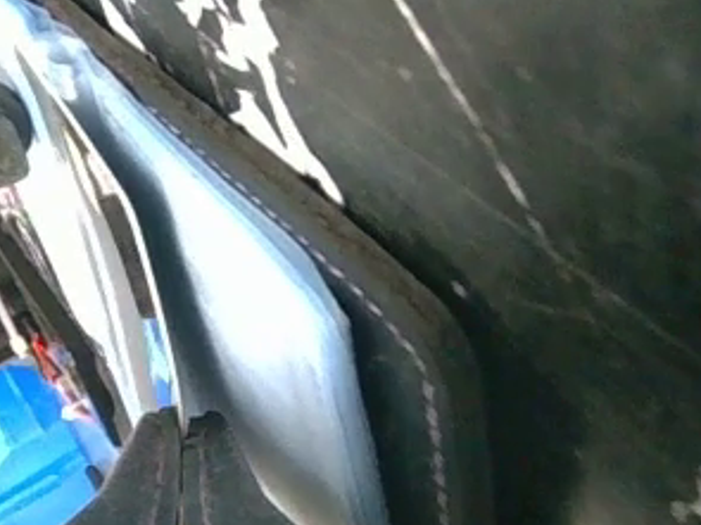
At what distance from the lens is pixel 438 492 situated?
0.09 meters

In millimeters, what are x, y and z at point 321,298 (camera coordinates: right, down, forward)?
(-3, 3, 92)

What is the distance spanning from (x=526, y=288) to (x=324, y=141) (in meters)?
0.03

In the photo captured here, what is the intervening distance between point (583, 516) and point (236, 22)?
52 mm

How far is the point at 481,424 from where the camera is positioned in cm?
8.9

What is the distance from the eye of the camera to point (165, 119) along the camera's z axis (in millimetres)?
113

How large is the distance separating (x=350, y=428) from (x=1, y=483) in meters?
0.84

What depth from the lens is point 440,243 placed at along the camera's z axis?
8.2 centimetres

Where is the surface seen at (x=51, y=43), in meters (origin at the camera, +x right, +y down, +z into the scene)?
(-0.042, -0.031, 0.141)

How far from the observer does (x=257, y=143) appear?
0.10m

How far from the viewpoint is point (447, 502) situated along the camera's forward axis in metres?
0.09

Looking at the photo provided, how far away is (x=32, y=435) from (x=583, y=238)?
2.825 feet

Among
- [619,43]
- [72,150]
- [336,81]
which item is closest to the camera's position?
[619,43]

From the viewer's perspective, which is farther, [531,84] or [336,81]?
[336,81]

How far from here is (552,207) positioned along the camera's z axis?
0.218 ft

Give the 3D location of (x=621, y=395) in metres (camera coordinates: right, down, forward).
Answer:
(0.017, 0.009, 0.071)

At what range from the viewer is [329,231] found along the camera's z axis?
93mm

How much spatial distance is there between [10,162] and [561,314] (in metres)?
0.14

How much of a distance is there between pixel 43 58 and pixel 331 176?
2.77 inches

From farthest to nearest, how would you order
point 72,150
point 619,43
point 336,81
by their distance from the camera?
point 72,150, point 336,81, point 619,43

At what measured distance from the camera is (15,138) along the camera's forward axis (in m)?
0.18
